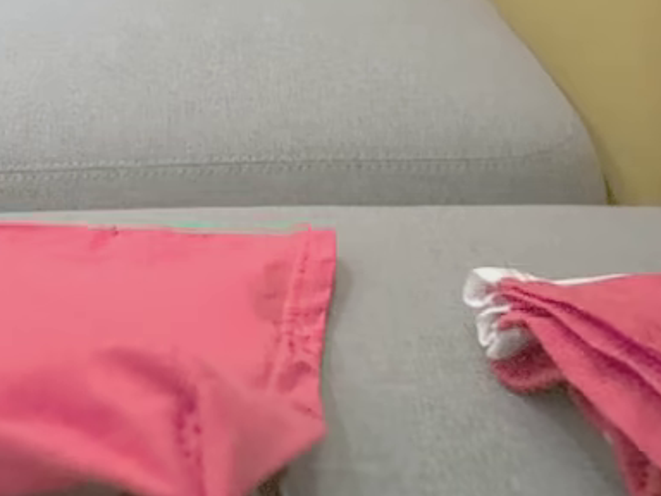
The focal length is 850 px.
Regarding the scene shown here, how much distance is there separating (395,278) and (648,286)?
0.100 metres

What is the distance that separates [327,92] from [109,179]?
0.565 ft

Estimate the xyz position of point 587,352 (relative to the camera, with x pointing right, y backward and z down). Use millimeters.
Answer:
(78, -271, 33)

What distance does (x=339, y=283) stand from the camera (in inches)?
14.59

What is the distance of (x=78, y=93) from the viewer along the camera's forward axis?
24.66 inches

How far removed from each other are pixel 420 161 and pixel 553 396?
0.317 m

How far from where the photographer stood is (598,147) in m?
0.709

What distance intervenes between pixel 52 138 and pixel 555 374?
1.371 ft

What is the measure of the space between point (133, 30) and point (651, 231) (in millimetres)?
450

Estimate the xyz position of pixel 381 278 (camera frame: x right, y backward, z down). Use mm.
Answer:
(21, -376, 14)

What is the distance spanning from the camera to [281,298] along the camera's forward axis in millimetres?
340

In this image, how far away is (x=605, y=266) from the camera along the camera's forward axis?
1.343 feet

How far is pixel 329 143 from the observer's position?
1.976 ft

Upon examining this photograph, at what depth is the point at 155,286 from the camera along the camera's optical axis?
0.338 metres

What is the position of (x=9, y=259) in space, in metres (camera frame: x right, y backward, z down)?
(-0.137, -0.351, 0.004)

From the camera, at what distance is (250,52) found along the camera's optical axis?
0.683 m

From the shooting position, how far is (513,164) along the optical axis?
2.031 feet

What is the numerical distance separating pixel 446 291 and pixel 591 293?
79 millimetres
